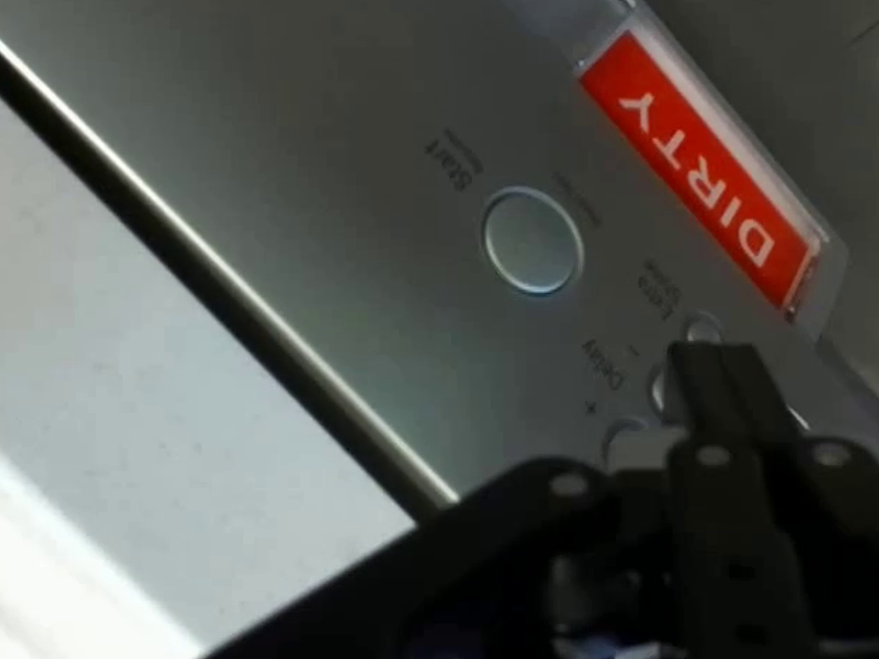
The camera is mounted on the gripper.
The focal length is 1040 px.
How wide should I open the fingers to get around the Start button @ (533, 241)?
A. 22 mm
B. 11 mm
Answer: A.
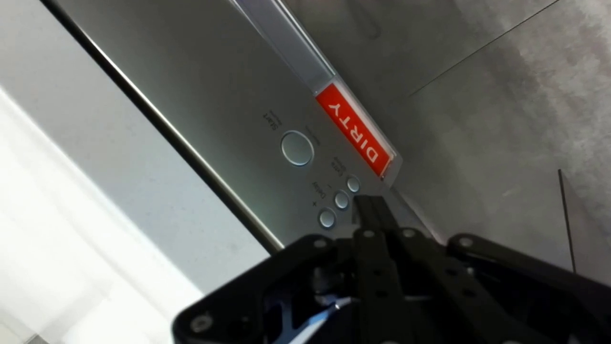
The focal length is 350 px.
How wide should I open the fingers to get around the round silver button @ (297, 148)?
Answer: 22 mm
